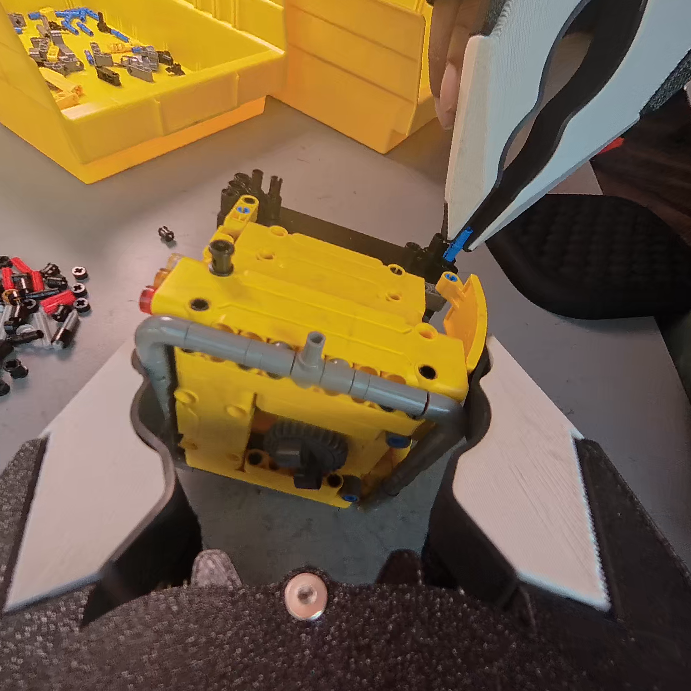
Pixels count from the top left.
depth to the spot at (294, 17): 31.6 cm.
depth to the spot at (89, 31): 37.0 cm.
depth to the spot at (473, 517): 6.8 cm.
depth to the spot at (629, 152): 240.2 cm.
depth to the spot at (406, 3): 44.2 cm.
